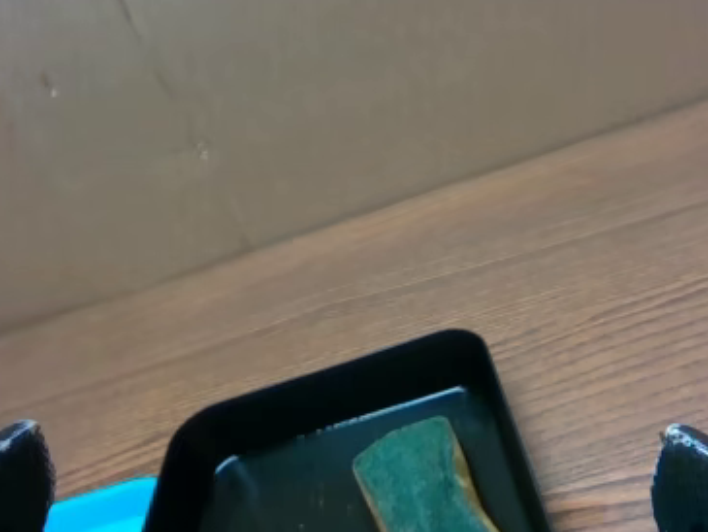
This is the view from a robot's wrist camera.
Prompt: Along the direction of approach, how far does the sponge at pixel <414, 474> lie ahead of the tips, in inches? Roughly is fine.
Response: 5

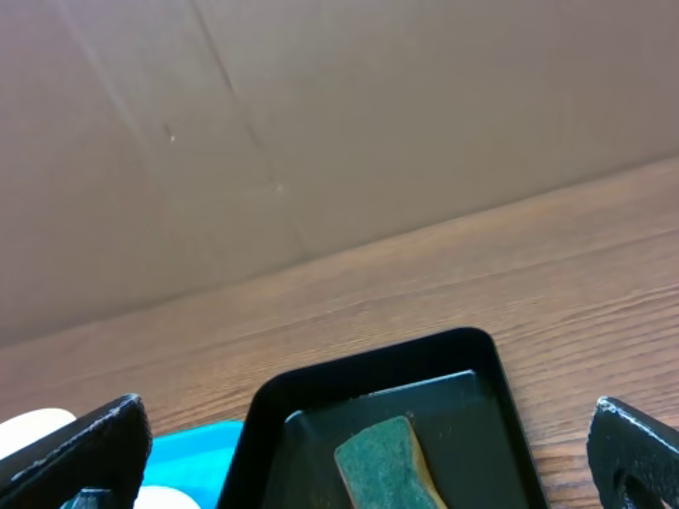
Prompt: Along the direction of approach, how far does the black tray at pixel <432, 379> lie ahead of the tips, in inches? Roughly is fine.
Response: 8

